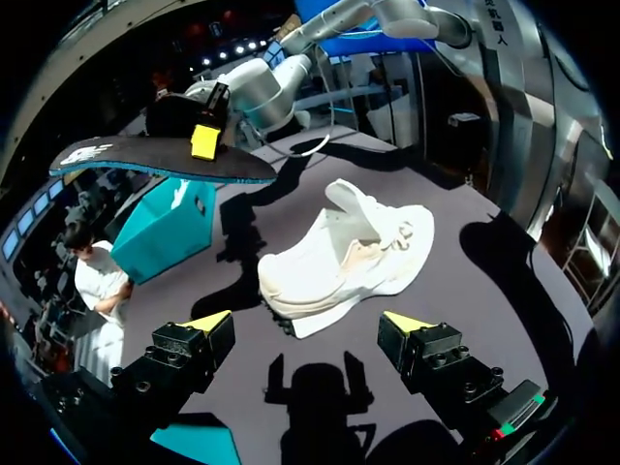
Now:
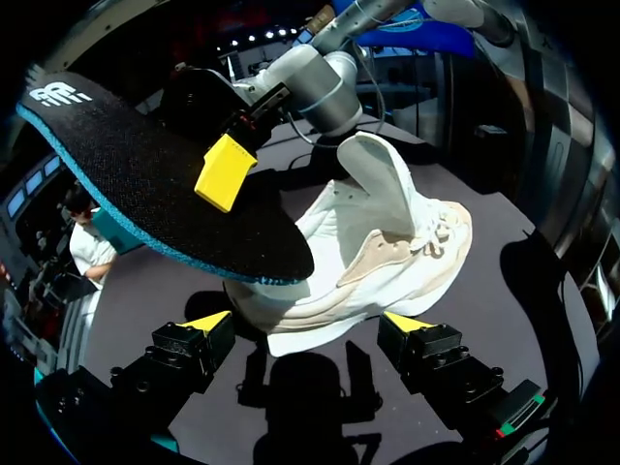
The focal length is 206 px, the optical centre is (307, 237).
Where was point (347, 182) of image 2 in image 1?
[334, 209]
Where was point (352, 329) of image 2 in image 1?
[352, 310]
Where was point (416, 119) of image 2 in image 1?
[391, 118]
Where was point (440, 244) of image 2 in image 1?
[405, 240]
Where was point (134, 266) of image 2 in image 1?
[156, 292]
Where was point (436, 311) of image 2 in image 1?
[413, 289]
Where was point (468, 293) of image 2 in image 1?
[437, 272]
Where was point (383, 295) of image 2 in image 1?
[368, 281]
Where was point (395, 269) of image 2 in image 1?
[373, 262]
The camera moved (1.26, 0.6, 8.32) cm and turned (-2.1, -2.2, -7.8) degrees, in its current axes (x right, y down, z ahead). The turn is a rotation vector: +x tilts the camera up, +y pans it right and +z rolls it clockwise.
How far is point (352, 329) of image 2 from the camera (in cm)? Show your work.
In image 1: (352, 310)
Lens distortion: too large to triangulate
Depth ≈ 19.4 cm
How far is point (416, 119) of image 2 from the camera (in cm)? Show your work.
In image 1: (391, 118)
Lens distortion: too large to triangulate
Depth ≈ 149.9 cm
